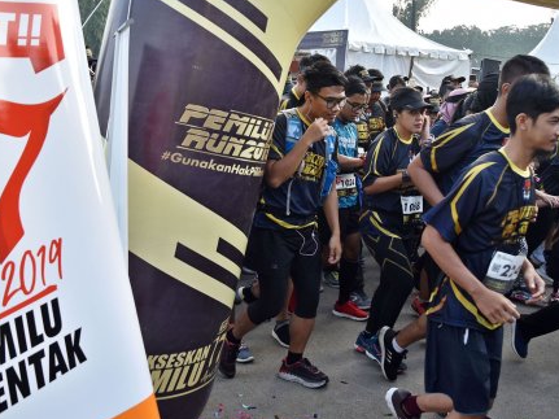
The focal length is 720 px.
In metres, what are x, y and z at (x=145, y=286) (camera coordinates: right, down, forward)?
(-0.51, 0.29, 2.77)

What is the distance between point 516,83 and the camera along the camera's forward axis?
295 centimetres

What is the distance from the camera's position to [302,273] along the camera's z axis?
415 centimetres

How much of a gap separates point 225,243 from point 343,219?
109 inches

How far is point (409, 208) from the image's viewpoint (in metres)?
4.88

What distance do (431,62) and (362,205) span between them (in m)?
14.4

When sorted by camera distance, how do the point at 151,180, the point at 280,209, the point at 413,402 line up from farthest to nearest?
1. the point at 280,209
2. the point at 413,402
3. the point at 151,180

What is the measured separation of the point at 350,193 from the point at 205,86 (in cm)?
307

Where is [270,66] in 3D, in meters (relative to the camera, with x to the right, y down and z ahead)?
(-0.04, -0.57, 2.88)

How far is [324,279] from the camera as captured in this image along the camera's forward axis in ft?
21.5

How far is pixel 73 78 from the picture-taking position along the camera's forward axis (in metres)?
1.42

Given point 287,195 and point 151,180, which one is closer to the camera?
point 151,180

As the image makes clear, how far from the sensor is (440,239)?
2.88 metres

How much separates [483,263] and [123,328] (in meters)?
1.84

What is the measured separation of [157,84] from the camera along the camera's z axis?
268 cm

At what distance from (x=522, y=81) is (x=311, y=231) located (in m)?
1.61

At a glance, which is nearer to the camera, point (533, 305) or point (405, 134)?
point (405, 134)

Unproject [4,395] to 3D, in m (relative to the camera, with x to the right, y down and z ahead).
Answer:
(-0.51, 0.35, 1.35)

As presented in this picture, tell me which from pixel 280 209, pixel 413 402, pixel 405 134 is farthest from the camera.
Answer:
pixel 405 134

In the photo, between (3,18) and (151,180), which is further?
(151,180)

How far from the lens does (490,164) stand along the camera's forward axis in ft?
9.50

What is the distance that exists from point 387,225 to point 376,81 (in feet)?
9.96

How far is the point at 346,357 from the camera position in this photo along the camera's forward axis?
4.75m
